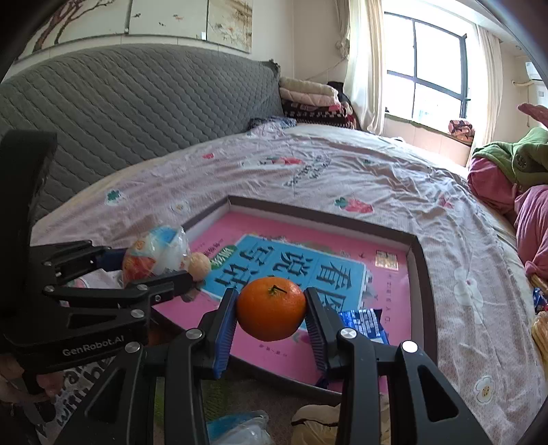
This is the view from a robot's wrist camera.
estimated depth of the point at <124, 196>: 40.5 cm
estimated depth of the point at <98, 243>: 27.4 cm
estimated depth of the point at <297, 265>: 24.2 cm
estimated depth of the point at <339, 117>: 154.1 cm
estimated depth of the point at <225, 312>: 9.1 cm
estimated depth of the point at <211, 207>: 31.3 cm
